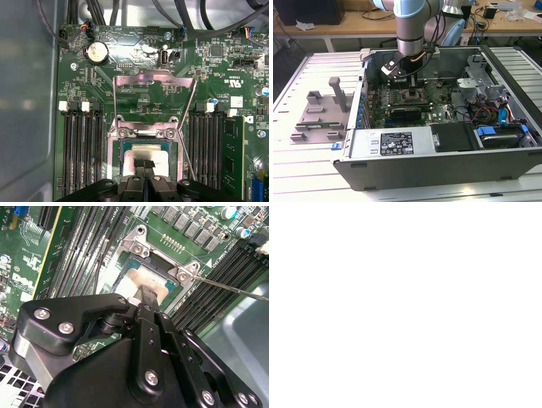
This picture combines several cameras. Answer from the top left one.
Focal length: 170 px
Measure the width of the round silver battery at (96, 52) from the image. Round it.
2 cm
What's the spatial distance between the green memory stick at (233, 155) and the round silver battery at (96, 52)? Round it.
16 cm
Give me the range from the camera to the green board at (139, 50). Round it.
17 cm
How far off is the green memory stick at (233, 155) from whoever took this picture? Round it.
15 cm
